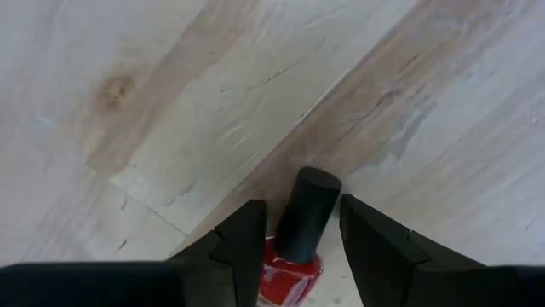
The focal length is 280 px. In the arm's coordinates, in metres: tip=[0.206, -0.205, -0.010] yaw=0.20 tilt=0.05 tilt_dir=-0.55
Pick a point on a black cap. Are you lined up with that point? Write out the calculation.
Black cap: at (306, 212)
Going straight down, the gripper lands at: (300, 204)
Offset right in the image ≈ 0.001 m
Offset up in the image ≈ 0.003 m
Image right, in the arm's axes = (cos(yaw), sin(yaw)) = (cos(0.20), sin(0.20)) = (0.980, 0.199)
Image up, in the arm's axes = (-sin(yaw), cos(yaw)) = (-0.199, 0.980)
Move = offset right · image right + offset up · image up = 0.001 · (0.980, 0.199) + 0.003 · (-0.199, 0.980) = (0.000, 0.003) m
Goal = tip + move = (0.206, -0.205) + (0.000, 0.003) = (0.206, -0.202) m
Distance to move = √(0.000² + 0.003²) = 0.003 m
Lined up (within 0.02 m)? 0.003 < 0.02, so yes
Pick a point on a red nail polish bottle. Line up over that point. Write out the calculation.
Red nail polish bottle: at (288, 272)
Going straight down, the gripper lands at: (300, 204)
Offset right in the image ≈ -0.006 m
Offset up in the image ≈ -0.020 m
Image right, in the arm's axes = (cos(yaw), sin(yaw)) = (cos(0.20), sin(0.20)) = (0.980, 0.199)
Image up, in the arm's axes = (-sin(yaw), cos(yaw)) = (-0.199, 0.980)
Move = offset right · image right + offset up · image up = -0.006 · (0.980, 0.199) + (-0.020) · (-0.199, 0.980) = (-0.002, -0.021) m
Goal = tip + move = (0.206, -0.205) + (-0.002, -0.021) = (0.204, -0.226) m
Distance to move = √((-0.002)² + (-0.021)²) = 0.021 m
Lined up before moving (within 0.02 m)? 0.021 ≥ 0.02, so no
